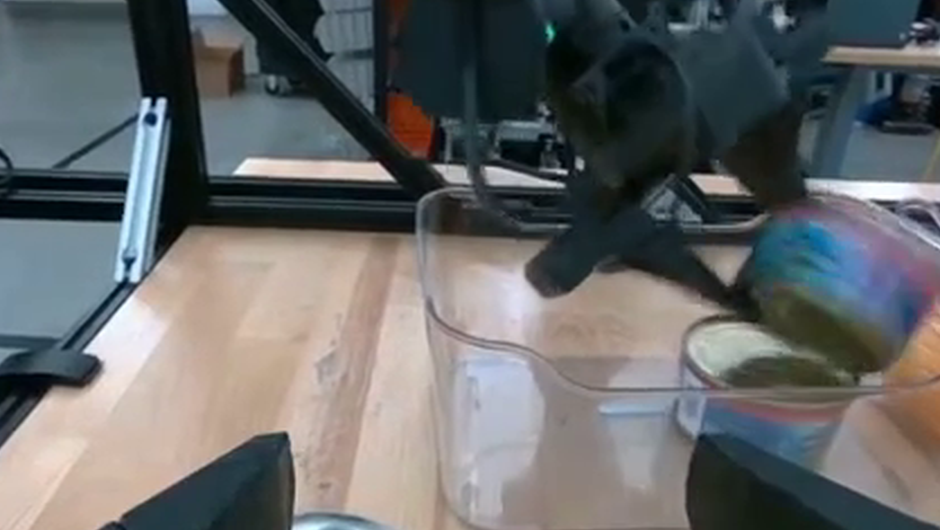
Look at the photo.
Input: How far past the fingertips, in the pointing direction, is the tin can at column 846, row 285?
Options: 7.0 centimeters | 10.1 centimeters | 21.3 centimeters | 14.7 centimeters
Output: 21.3 centimeters
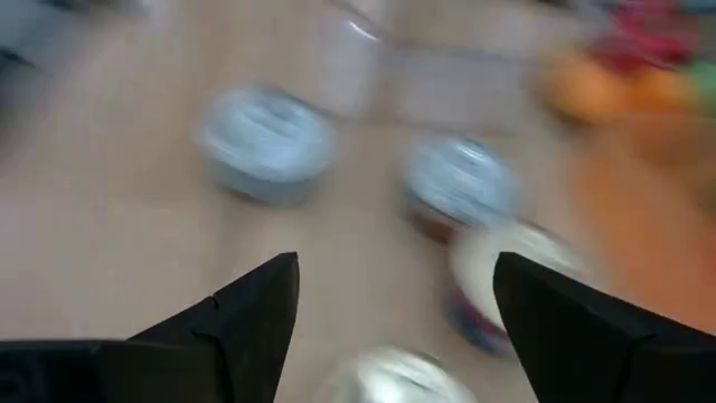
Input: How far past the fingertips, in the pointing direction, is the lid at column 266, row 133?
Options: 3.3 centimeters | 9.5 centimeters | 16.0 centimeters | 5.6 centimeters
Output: 16.0 centimeters
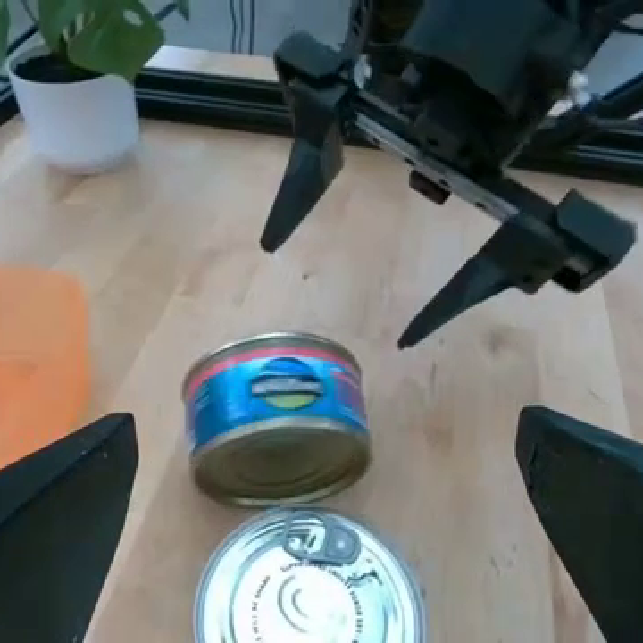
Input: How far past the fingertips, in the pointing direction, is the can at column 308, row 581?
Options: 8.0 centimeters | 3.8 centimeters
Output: 8.0 centimeters
